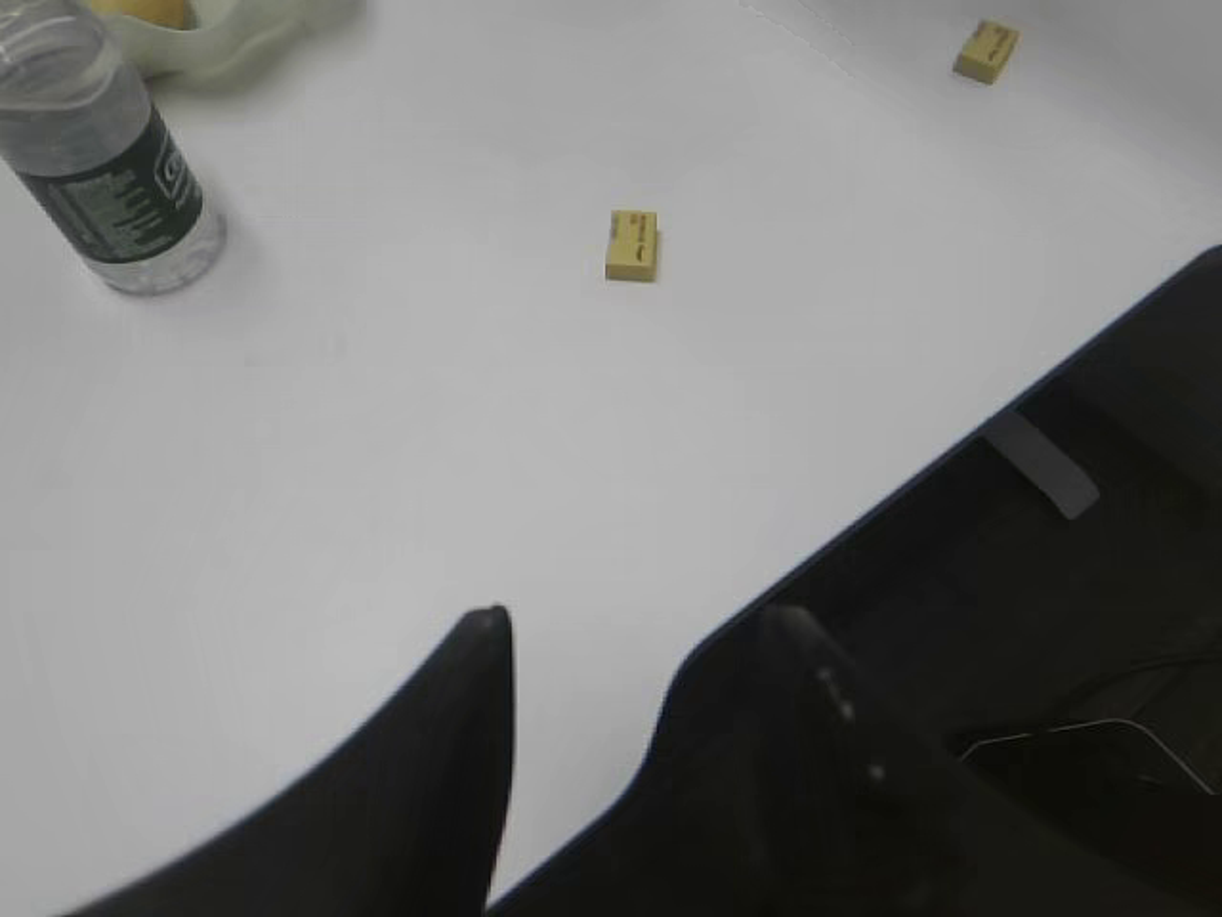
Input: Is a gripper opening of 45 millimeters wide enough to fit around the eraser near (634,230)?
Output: yep
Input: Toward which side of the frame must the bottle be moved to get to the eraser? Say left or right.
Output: right
